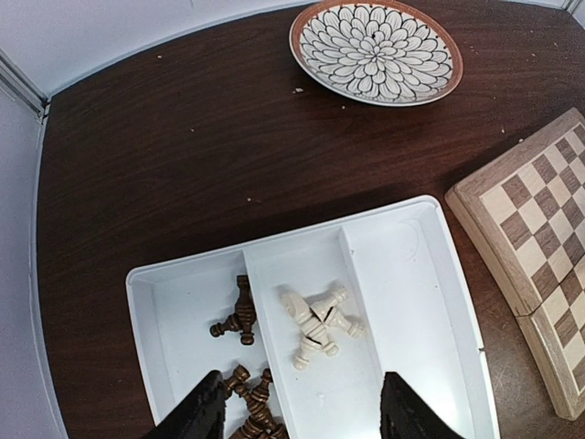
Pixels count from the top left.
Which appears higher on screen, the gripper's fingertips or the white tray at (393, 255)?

the white tray at (393, 255)

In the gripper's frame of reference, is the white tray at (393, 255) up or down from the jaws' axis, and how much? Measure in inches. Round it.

2 down

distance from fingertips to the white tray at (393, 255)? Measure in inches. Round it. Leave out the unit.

8

